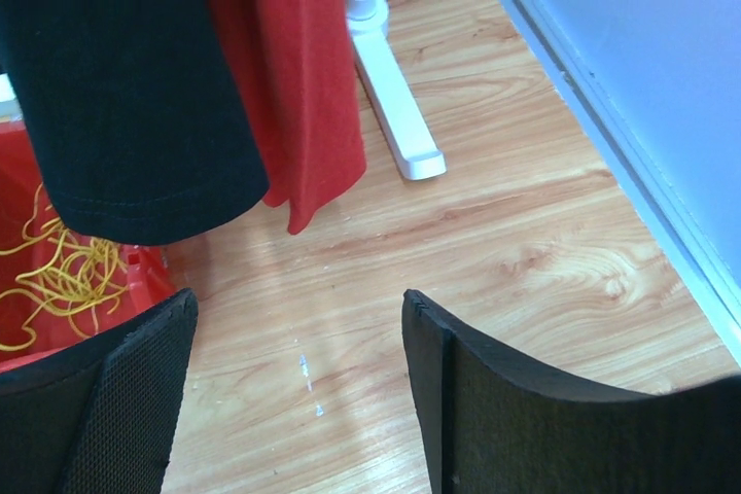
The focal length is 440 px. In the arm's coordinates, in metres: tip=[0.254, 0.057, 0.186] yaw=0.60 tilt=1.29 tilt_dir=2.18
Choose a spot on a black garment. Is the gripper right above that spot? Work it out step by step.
Black garment: at (114, 66)
Where the gripper would land: (319, 376)
Gap right in the image ≈ -0.050 m
Gap up in the image ≈ 0.053 m
Image right, in the arm's axes = (cos(yaw), sin(yaw)) = (cos(0.60), sin(0.60)) = (0.825, 0.565)
Image up, in the arm's axes = (-sin(yaw), cos(yaw)) = (-0.565, 0.825)
Move = gap right * image right + gap up * image up = -0.050 * (0.825, 0.565) + 0.053 * (-0.565, 0.825) = (-0.071, 0.015) m
New position = tip + move = (0.254, 0.057) + (-0.071, 0.015) = (0.183, 0.072) m
Distance to move = sqrt((-0.071)^2 + 0.015^2) = 0.073 m
Lined up (within 0.02 m)? 0.073 >= 0.02, so no
